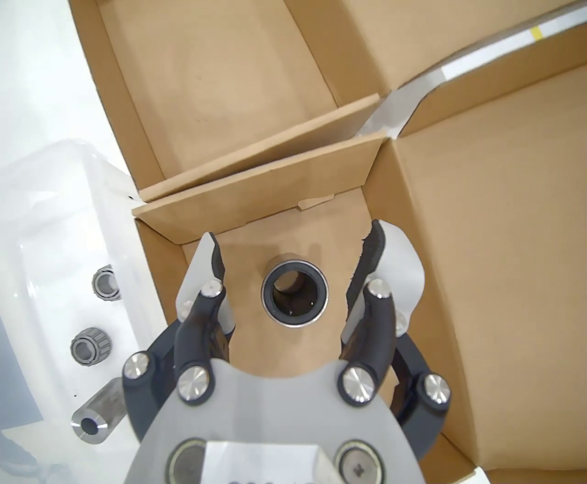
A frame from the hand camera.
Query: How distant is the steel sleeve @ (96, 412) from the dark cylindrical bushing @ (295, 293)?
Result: 20.5 centimetres.
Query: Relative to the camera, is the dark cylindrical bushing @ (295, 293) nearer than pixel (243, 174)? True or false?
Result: False.
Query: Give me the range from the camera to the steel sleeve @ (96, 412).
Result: 17.5 centimetres.
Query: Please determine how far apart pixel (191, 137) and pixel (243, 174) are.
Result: 11.0 centimetres.
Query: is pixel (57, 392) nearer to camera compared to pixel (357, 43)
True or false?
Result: False.
